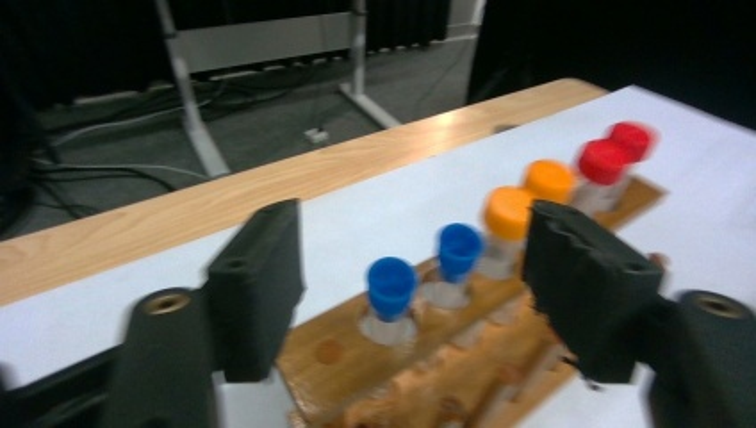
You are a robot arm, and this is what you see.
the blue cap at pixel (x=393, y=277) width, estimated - 1.5 centimetres.
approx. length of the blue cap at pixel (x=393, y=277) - 2.1 centimetres.
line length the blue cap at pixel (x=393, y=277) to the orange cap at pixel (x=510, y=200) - 5.8 centimetres.
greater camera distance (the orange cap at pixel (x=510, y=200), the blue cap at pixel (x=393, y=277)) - The orange cap.
